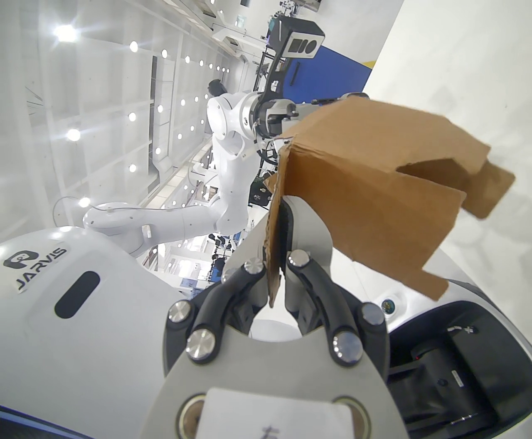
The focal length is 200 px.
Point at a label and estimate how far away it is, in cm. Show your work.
Pixel: (230, 415)
Endpoints: (201, 413), (350, 413)
Size in pixels = 350 - 201 = 149 px
Real size ≈ 3.5 cm
Depth = focal length * real size / size in pixels = 200 * 3.5 / 149 = 4.7 cm
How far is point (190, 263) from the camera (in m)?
5.309
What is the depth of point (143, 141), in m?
5.266
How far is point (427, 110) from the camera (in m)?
0.357
